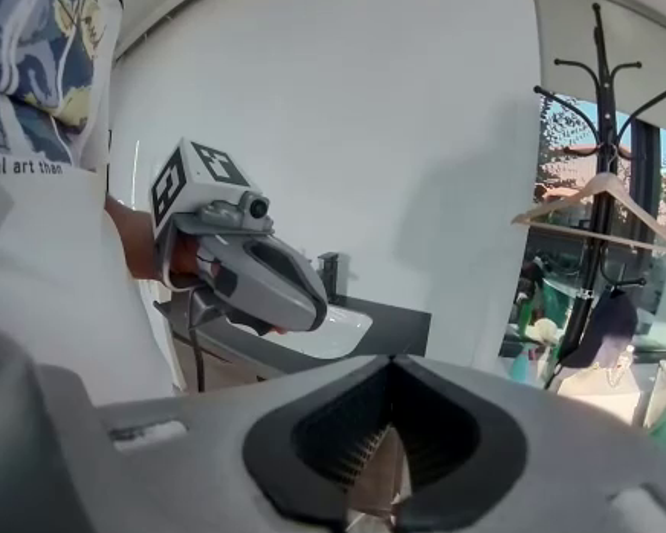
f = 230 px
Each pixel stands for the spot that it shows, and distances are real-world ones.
The estimated distance from the spot at pixel 182,168 to the spot at pixel 582,335 is 74.2 cm.
The z-distance from the camera to the spot at pixel 524,159 is 52.5 cm.
Of the spot at pixel 292,362 and the spot at pixel 182,168, nearest the camera position is the spot at pixel 182,168.
The estimated depth of the spot at pixel 582,335 from the camera is 33.2 cm.
